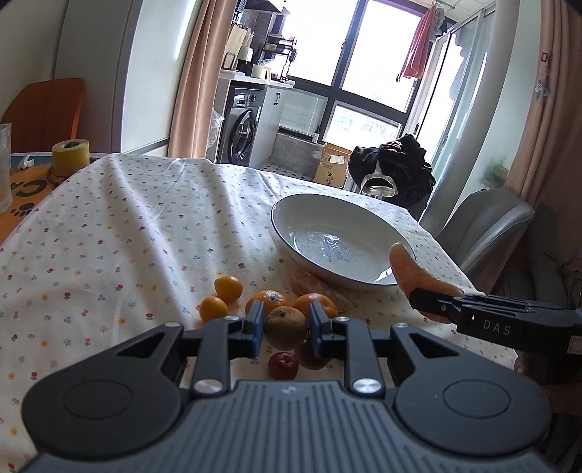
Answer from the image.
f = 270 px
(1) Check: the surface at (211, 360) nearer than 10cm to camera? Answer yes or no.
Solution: Yes.
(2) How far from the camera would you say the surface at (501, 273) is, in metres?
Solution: 1.063m.
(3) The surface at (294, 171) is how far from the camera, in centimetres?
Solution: 284.6cm.
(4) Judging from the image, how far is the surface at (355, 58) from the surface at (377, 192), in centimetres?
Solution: 190.2cm.
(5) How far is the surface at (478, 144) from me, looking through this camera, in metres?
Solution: 1.024m.
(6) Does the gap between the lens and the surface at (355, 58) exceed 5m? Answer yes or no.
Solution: No.
